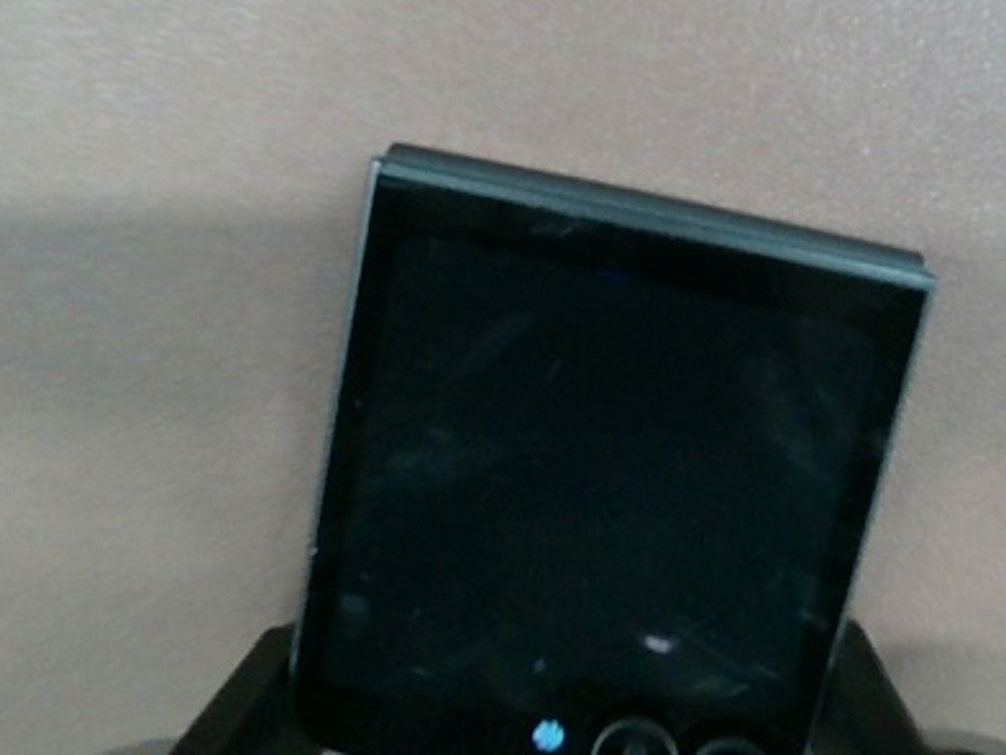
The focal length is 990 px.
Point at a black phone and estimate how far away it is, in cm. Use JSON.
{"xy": [610, 441], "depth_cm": 13.0}
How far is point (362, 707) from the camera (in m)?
0.14
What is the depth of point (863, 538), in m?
0.13
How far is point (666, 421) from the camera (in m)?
0.13
